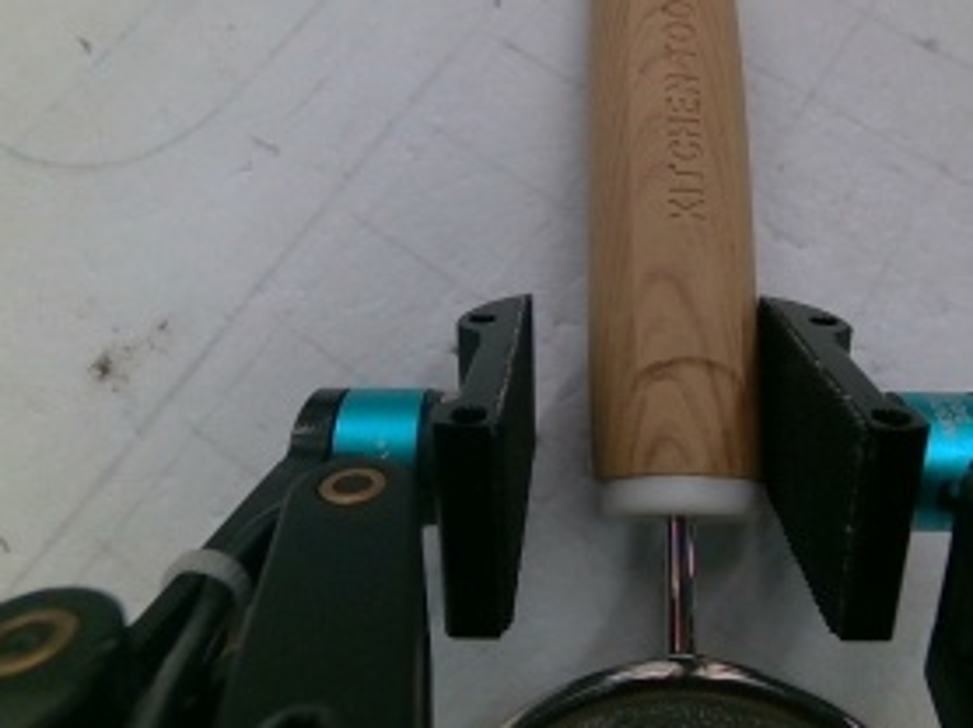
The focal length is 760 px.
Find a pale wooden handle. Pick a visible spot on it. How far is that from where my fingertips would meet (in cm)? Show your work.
Where the fingertips would meet: at (639, 379), depth ≈ 11.4 cm
Pale wooden handle: at (670, 138), depth ≈ 9.1 cm
Ahead = object depth − fingertip depth = 9.1 − 11.4 = -2.3 cm
Right of the fingertips ≈ 0.2 cm
Down from the fingertips ≈ -3.0 cm
Straight-line distance = √(ahead² + right² + down²) = √((-2.3)² + 0.2² + (-3.0)²) = 3.8 cm
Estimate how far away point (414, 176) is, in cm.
12.3
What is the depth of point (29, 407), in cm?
11.3
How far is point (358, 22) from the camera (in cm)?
13.1
